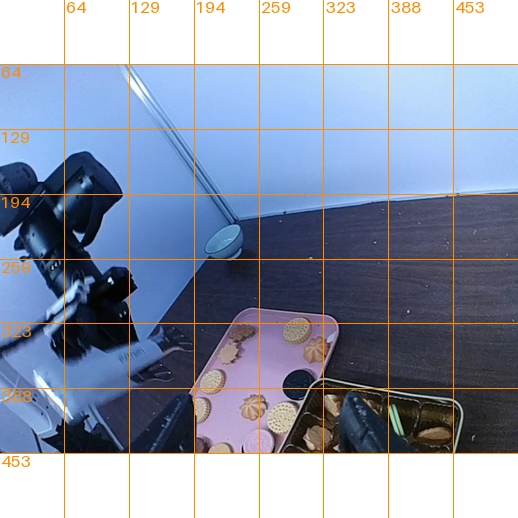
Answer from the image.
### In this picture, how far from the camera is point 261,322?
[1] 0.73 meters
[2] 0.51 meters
2

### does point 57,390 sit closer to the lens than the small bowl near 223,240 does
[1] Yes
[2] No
1

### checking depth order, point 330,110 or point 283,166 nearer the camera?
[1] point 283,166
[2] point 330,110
2

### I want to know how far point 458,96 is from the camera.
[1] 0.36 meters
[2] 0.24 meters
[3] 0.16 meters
1

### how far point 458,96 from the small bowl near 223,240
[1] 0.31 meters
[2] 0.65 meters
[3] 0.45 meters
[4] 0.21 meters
2

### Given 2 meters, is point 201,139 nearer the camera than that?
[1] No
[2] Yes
2

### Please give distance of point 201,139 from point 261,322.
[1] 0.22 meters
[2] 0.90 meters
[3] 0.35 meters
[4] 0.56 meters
4

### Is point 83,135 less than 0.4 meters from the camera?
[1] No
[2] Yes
1

